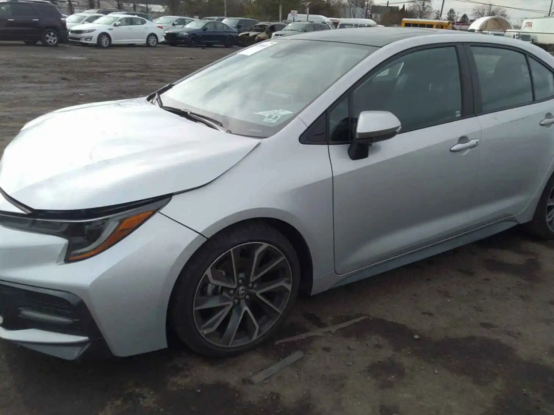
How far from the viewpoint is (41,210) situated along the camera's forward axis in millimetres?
2312

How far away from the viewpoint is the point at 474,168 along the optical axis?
11.4 ft

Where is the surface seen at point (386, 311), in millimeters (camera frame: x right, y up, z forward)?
(693, -657, 3283)

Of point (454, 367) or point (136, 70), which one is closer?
point (454, 367)

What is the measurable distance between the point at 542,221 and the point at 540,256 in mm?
297

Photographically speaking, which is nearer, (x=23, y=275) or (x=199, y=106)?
(x=23, y=275)

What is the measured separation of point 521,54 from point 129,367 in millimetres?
3548

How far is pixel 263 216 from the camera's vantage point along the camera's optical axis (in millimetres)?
2607

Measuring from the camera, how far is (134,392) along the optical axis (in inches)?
99.2

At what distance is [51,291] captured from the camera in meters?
2.25

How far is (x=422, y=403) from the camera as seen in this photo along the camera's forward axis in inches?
99.1

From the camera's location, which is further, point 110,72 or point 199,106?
point 110,72

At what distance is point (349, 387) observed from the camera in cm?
259

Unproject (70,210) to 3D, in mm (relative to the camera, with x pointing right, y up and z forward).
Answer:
(-904, -14, 2289)

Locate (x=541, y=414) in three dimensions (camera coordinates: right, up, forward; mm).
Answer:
(1259, -985, 2474)

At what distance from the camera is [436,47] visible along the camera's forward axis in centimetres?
345

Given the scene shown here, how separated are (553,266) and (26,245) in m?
3.67

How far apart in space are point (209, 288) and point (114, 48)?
75.9ft

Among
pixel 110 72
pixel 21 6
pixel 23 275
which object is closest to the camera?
pixel 23 275

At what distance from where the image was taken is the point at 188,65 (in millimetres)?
17733

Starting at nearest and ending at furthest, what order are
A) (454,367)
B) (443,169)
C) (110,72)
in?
(454,367), (443,169), (110,72)

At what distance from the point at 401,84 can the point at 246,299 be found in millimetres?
1643

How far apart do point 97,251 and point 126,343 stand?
47 cm
